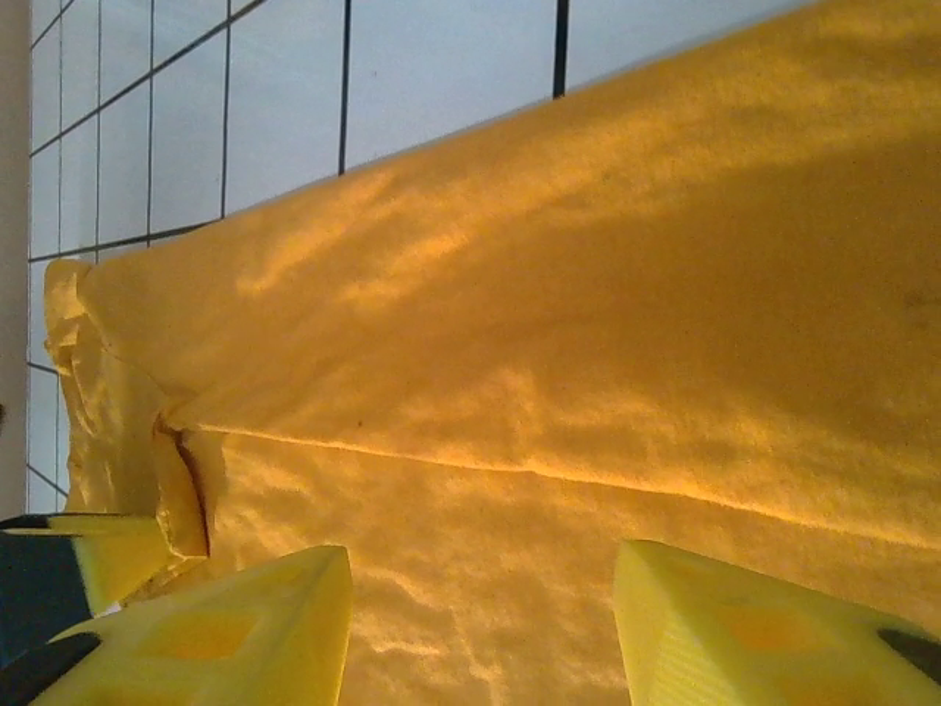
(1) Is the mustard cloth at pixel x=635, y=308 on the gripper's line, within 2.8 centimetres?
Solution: Nope.
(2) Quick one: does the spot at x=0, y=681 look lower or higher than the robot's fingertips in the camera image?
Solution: The spot at x=0, y=681 is lower in the camera image.
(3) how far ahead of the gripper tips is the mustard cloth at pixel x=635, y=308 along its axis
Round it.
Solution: Still 0.07 metres.
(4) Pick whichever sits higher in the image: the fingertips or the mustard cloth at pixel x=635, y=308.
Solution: In the image, the mustard cloth at pixel x=635, y=308 appears higher than the fingertips.
